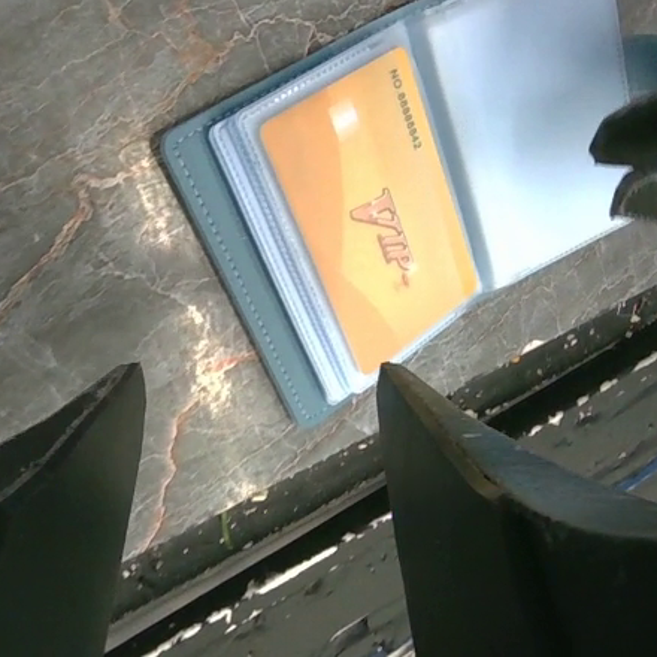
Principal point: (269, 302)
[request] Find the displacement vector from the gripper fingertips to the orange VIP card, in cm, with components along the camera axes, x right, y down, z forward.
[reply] (2.5, -6.3, 3.4)
